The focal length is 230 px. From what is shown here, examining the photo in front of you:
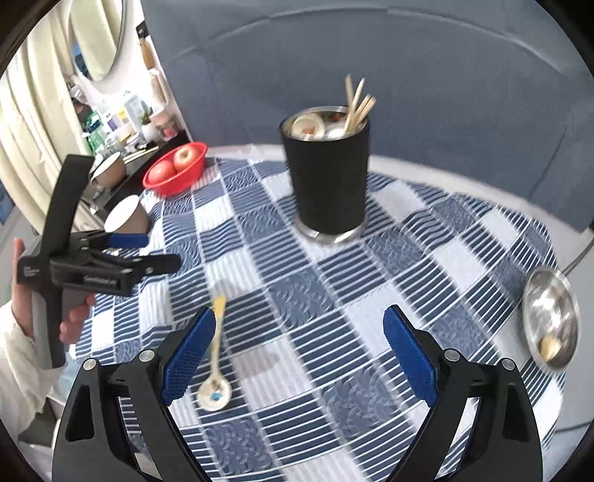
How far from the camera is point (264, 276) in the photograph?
0.307 m

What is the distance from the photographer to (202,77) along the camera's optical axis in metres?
0.407

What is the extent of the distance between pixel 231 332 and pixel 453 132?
47.8 centimetres

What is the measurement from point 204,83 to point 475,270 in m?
0.670

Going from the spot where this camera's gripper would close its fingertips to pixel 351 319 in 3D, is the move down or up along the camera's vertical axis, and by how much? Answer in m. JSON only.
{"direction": "down", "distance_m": 0.048}

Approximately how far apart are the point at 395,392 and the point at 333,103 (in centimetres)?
46.5

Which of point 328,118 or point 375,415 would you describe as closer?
point 375,415

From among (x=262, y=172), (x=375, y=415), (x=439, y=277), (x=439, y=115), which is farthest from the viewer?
(x=262, y=172)

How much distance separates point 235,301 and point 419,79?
0.446m

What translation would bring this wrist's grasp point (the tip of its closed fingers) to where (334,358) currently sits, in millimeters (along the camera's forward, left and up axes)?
(98, -41, -86)

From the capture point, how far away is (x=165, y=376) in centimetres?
6.2

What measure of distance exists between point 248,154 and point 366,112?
0.388 m

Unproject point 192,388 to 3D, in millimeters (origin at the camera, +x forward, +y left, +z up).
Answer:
(222, 127, -174)

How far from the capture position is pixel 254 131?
500 mm

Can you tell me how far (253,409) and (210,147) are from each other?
0.662 metres

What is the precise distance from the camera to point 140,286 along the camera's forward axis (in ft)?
1.080

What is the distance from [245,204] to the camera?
404mm

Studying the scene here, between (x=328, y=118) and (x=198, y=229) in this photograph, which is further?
(x=198, y=229)

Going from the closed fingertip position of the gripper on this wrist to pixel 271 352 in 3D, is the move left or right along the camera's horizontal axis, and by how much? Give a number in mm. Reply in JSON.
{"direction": "left", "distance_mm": 28}

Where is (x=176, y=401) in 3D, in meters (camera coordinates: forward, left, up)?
(0.211, 0.150, -0.196)

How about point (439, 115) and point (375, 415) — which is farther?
point (439, 115)

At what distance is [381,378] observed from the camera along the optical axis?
0.204 m

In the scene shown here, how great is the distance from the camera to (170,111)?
518mm

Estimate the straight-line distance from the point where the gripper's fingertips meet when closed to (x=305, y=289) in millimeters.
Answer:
157

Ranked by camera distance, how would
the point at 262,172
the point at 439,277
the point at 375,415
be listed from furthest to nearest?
the point at 262,172, the point at 439,277, the point at 375,415

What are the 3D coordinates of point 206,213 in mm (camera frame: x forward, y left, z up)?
(408, 170, 64)

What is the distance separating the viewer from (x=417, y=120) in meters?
0.318
